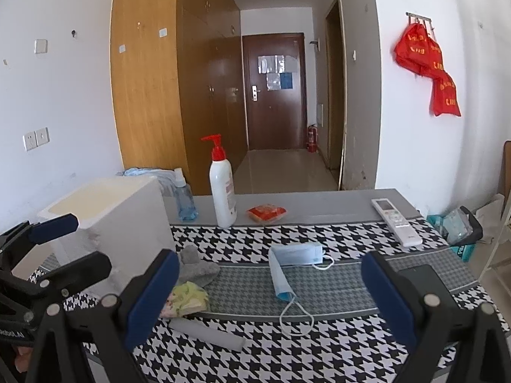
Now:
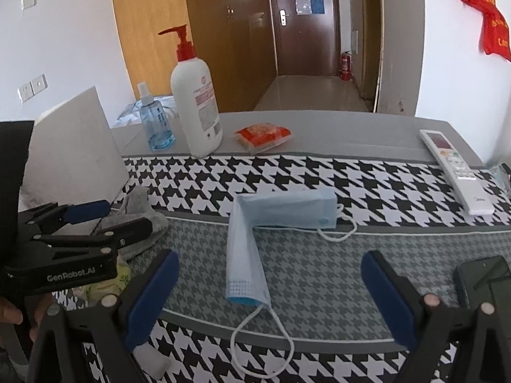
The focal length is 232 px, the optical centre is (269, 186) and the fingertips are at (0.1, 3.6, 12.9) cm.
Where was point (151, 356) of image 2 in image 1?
[231, 341]
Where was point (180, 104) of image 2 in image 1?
[216, 191]
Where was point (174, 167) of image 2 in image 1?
[206, 234]
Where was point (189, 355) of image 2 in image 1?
[255, 334]
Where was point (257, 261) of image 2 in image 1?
[285, 280]
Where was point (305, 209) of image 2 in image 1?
[306, 253]
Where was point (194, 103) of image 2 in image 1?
[225, 191]
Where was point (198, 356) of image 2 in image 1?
[261, 334]
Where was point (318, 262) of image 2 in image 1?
[316, 280]
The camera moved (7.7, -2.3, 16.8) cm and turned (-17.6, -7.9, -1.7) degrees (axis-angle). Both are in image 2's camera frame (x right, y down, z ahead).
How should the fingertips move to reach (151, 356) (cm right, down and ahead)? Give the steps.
Same point in image 1: (231, 341)
Lens distortion: too large to triangulate
Depth ≈ 12.1 cm
Right of the camera ≈ -8.8 cm
Down from the camera ≈ 12.7 cm
From the fingertips = (right, down, depth) - fingertips = (-8.8, 12.7, 12.1) - (0.1, 3.6, 12.9) = (-8.9, 9.1, -0.8) cm
Between the fingers? no
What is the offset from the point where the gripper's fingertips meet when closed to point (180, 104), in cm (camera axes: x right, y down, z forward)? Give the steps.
Same point in image 1: (216, 191)
Lens distortion: too large to triangulate
Depth ≈ 28.7 cm
Right of the camera ≈ -12.2 cm
Down from the camera ≈ -11.3 cm
From the fingertips = (right, down, depth) - fingertips = (-12.2, -11.3, 28.7) - (0.1, 3.6, 12.9) = (-12.3, -14.9, 15.8) cm
Between the fingers? no
